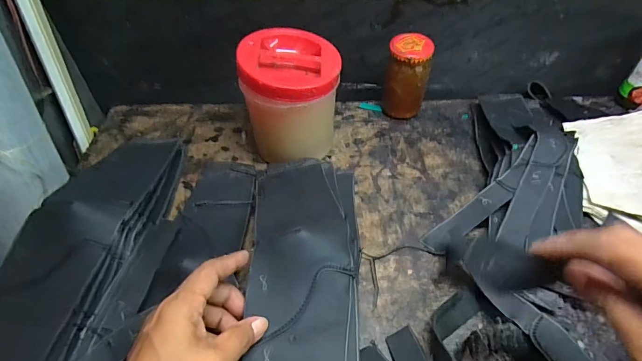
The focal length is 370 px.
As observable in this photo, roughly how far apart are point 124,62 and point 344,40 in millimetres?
364

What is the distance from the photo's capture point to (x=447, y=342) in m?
0.354

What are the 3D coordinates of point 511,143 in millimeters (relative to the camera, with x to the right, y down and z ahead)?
(232, -45, 454)

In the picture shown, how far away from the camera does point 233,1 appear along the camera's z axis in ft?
1.778

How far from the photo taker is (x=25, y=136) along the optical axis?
1.394ft

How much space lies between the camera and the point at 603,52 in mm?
586

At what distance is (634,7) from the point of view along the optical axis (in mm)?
540

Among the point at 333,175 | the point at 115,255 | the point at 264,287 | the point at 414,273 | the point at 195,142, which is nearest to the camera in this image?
the point at 264,287

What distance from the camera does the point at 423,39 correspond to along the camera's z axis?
20.40 inches

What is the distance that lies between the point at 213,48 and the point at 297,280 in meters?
0.433

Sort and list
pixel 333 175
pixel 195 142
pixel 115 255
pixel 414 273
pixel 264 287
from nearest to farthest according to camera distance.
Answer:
pixel 264 287 < pixel 115 255 < pixel 414 273 < pixel 333 175 < pixel 195 142

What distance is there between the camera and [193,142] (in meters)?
0.551

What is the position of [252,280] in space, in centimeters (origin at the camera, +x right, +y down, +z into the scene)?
(-5.6, 8.2, 30.4)

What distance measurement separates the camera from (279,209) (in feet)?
1.194

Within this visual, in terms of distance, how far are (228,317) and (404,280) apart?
7.59 inches

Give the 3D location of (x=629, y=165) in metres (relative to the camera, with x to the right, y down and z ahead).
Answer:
(0.393, -0.019, 0.474)

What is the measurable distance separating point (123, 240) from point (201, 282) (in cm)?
16.2

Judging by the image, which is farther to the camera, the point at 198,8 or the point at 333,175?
the point at 198,8

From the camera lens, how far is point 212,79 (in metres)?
0.618

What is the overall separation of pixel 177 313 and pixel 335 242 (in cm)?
13.6

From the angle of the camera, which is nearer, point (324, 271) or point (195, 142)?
point (324, 271)

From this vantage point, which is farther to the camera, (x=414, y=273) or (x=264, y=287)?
(x=414, y=273)

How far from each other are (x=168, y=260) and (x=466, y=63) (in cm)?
52.5
